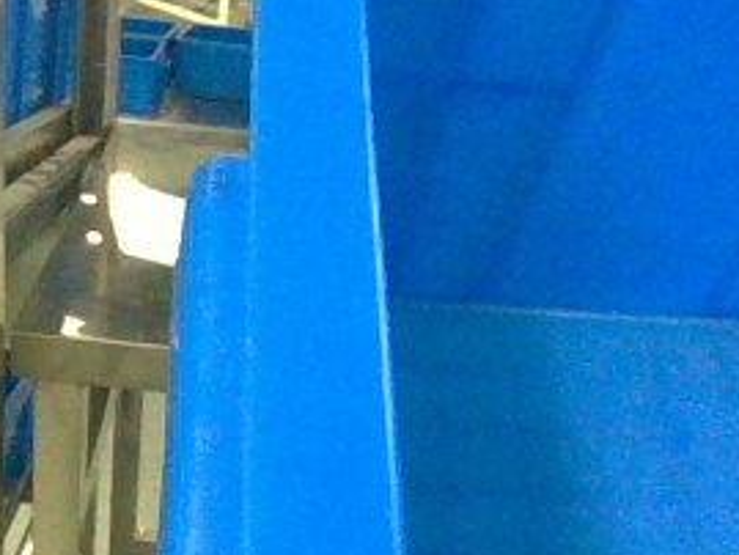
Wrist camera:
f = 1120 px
Camera-to-surface at (114, 133) range?
[a] 1236 millimetres
[b] 4232 millimetres
[c] 1863 millimetres
[d] 2808 millimetres
[a] 1236 millimetres
What depth would a depth sensor at the camera report for the surface at (704, 375)?
[a] 77 millimetres
[b] 38 millimetres
[c] 159 millimetres
[d] 326 millimetres
[d] 326 millimetres
How much distance separates the camera from the surface at (537, 520)?
[a] 81 millimetres
[b] 43 millimetres
[c] 286 millimetres
[d] 152 millimetres
[c] 286 millimetres
